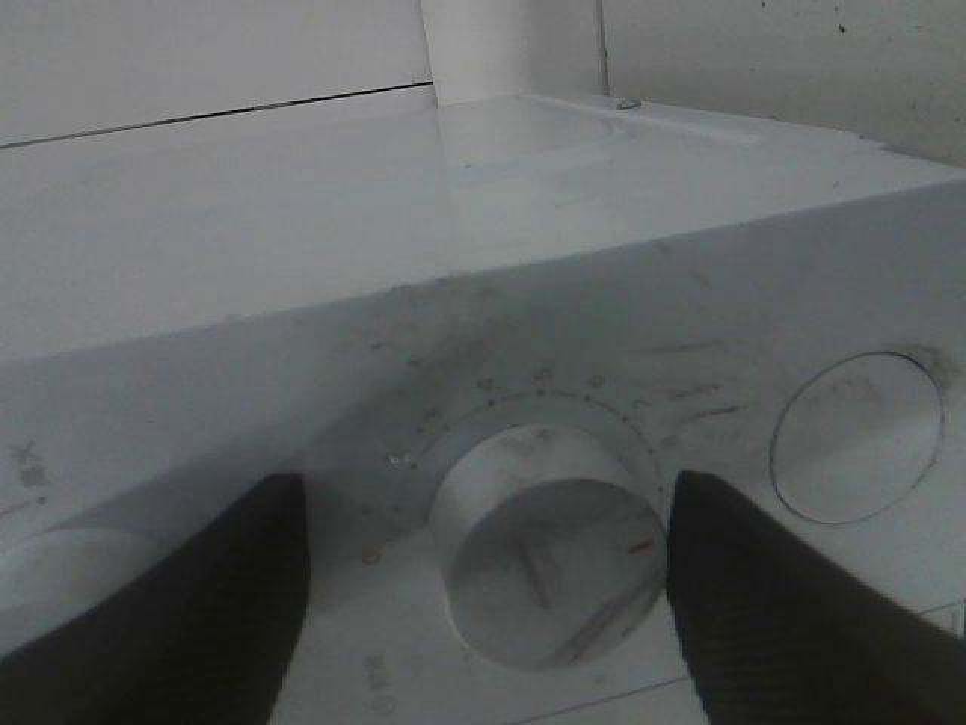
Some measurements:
1. Before the grasp: does the flat round button at [853, 440] fit within a 2 cm grip aperture? Reply YES or NO.
NO.
